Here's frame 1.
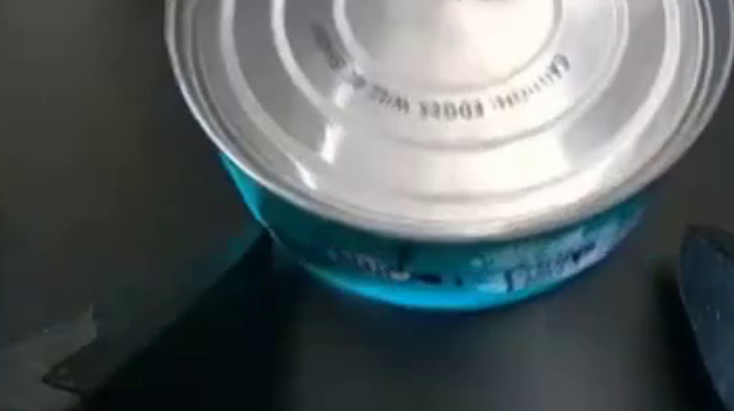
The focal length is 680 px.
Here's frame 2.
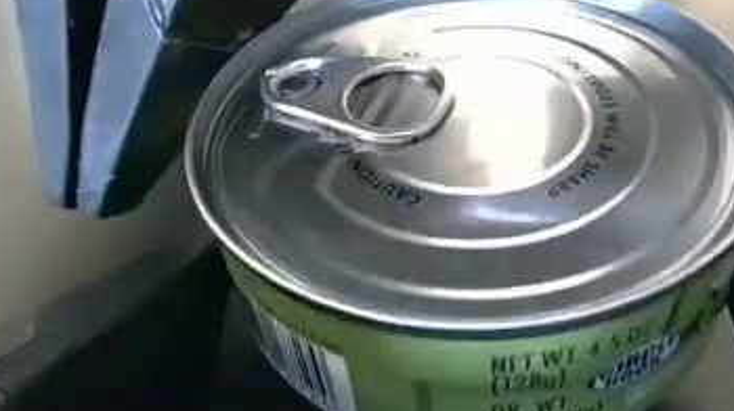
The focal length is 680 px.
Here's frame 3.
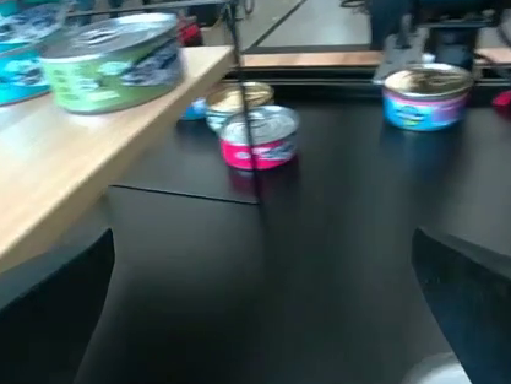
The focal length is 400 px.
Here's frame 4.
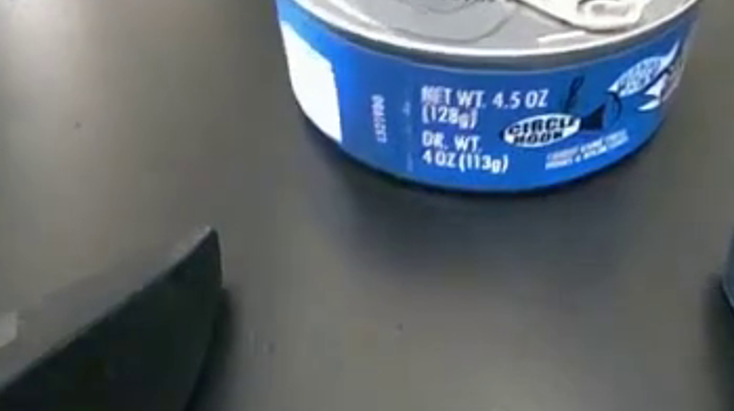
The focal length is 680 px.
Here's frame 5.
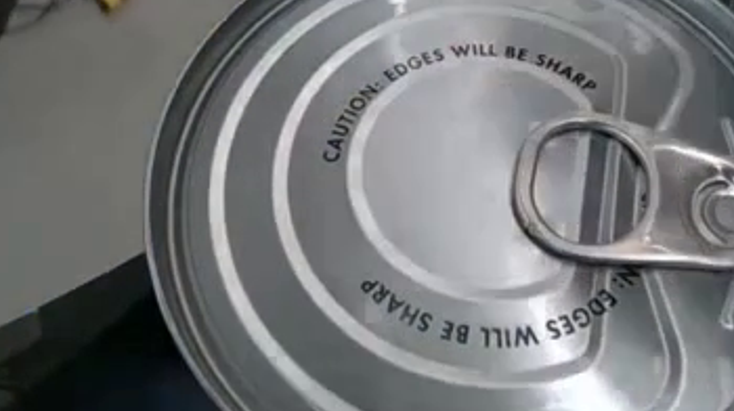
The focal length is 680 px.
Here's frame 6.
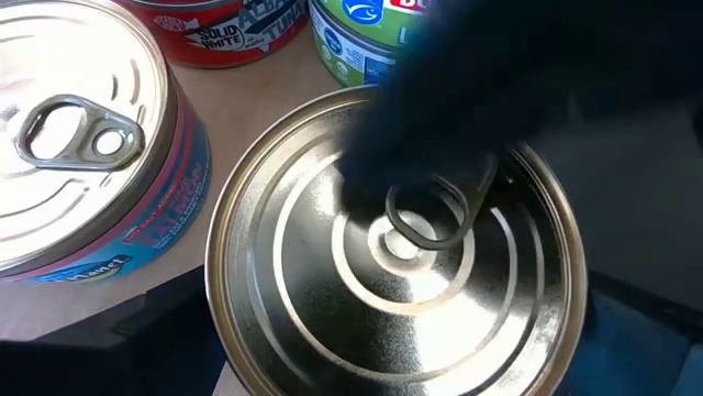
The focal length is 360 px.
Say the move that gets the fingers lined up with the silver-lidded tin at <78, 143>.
Left 0.074 metres, up 0.040 metres.
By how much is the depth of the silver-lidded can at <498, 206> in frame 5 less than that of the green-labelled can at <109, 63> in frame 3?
0.129 metres.
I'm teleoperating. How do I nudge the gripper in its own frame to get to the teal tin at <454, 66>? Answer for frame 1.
Left 0.005 metres, up 0.034 metres, back 0.010 metres.
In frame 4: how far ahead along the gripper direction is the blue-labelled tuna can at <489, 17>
0.016 metres.
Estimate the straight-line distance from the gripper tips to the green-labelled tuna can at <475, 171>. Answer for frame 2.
0.021 metres.
